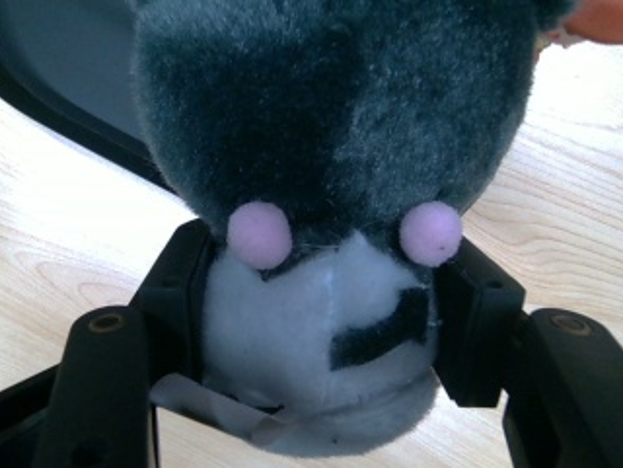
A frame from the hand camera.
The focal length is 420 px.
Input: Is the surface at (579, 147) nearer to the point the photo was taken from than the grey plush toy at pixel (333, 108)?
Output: no
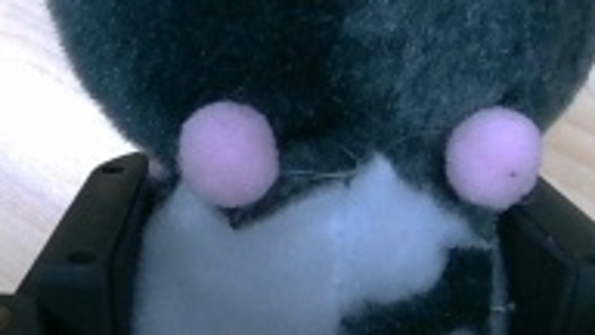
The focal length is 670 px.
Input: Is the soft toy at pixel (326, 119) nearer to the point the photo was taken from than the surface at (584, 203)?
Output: yes
